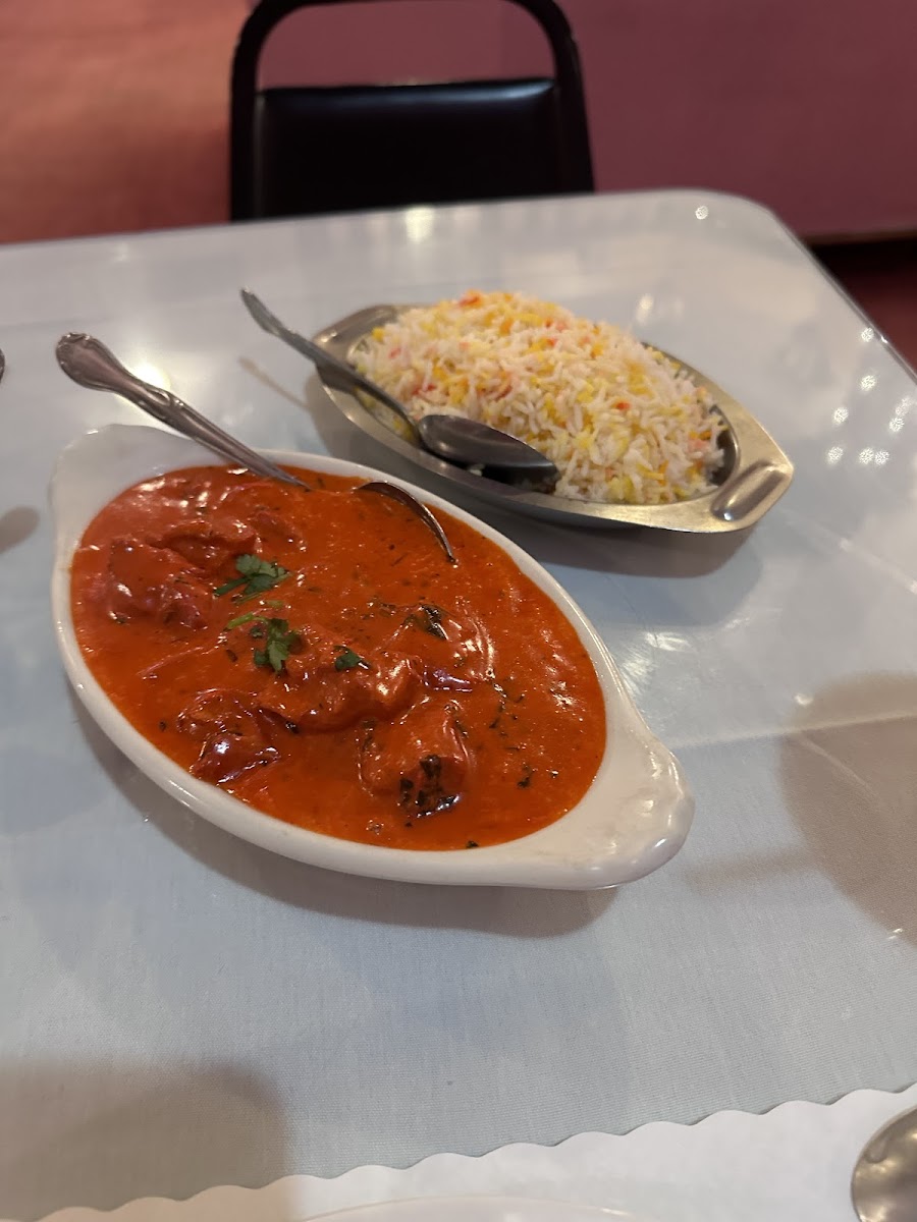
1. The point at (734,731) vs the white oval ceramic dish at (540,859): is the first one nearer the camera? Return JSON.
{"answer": false}
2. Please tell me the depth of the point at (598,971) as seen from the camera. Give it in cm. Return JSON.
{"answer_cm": 37.2}
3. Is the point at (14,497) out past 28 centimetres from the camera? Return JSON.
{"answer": true}
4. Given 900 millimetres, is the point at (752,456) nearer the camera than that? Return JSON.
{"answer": true}
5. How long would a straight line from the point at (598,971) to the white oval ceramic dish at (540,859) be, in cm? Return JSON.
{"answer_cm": 5.4}
